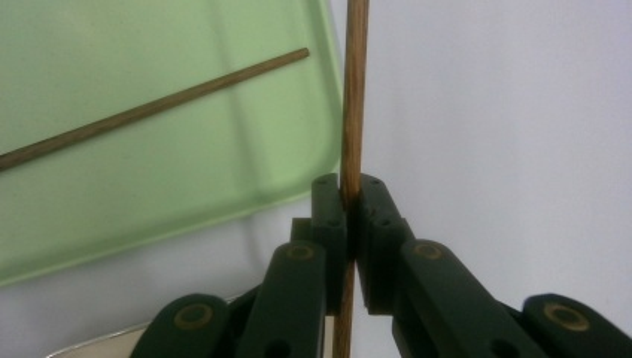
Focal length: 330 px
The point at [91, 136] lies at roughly 14.4cm from the camera.
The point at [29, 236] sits 14.0cm from the camera.
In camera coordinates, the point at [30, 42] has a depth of 13.4cm.
